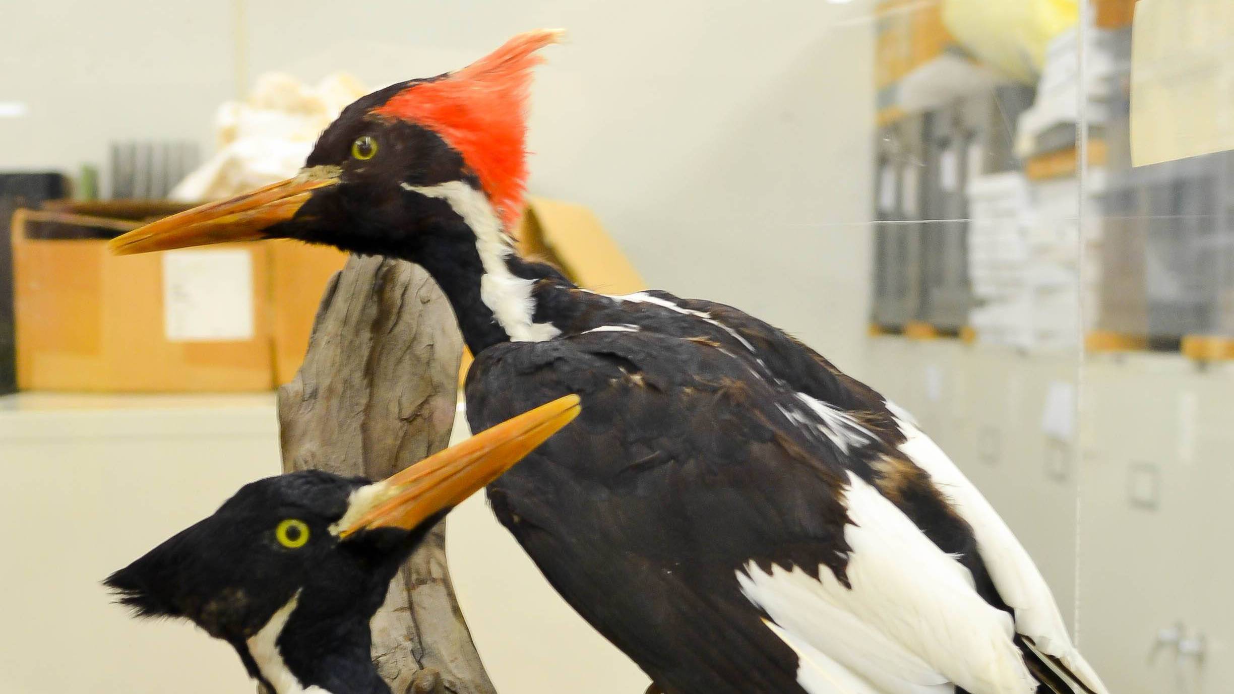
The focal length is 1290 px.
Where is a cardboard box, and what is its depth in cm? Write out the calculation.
Position in the image: (133, 311)
Edges: (15, 289), (269, 336)
Apparent size = sqrt((269 - 15)**2 + (336 - 289)**2) = 258 px
True size ~ 28.0 cm
Distance from the camera = focal length * true size / apparent size = 1290 * 28.0 / 258 = 140.0 cm
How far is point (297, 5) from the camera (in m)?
1.381
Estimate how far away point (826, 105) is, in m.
1.410
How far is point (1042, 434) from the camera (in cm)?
166.6
